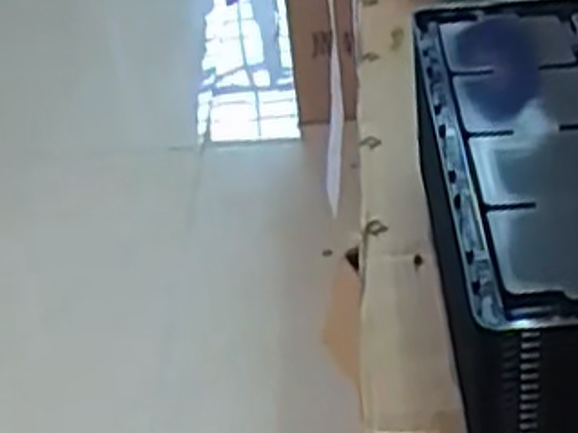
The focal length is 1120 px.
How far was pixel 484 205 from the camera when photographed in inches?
26.44

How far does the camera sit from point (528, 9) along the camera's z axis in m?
0.88

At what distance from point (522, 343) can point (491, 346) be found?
1.8 centimetres

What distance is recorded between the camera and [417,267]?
86.4 cm

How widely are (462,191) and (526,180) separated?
0.04 meters

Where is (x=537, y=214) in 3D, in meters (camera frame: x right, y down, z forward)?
(0.151, -0.001, 0.667)

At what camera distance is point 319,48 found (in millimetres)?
2474

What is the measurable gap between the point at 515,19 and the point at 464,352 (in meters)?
0.35

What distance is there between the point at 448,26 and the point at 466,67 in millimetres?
61

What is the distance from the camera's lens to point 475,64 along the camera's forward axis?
817mm

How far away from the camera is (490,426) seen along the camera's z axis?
2.109 feet

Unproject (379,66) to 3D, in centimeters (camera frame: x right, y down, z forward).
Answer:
(9.2, -15.2, 112.0)

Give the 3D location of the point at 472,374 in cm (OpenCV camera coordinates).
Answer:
(10.4, 8.9, 63.0)

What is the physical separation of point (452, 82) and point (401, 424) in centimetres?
24.5

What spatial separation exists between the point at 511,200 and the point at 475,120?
0.10 m

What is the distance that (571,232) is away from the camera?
648 millimetres

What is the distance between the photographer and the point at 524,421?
632mm

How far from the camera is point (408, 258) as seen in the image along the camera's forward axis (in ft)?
2.85
